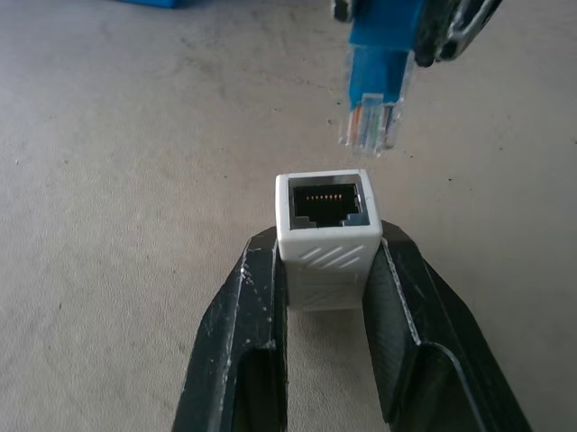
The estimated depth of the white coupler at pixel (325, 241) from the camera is 69 mm.
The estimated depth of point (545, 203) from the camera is 121 mm.
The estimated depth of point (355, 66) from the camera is 63 mm.
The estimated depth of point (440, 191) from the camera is 122 mm.
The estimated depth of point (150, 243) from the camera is 107 mm.
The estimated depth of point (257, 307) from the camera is 62 mm.
